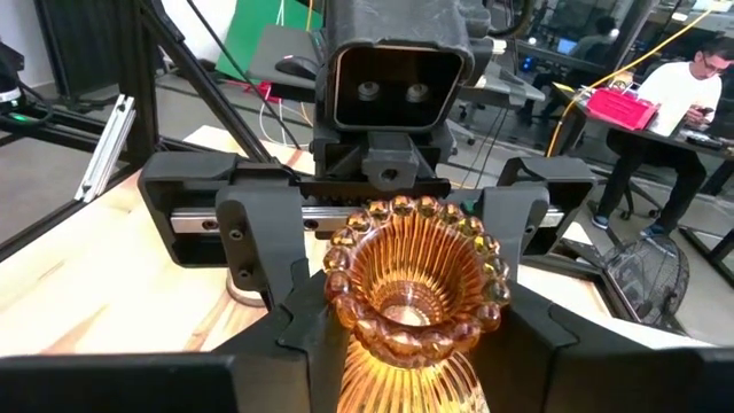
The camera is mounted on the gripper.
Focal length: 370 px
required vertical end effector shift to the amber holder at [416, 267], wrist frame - 12 millimeters up
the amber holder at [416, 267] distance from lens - 87 millimeters
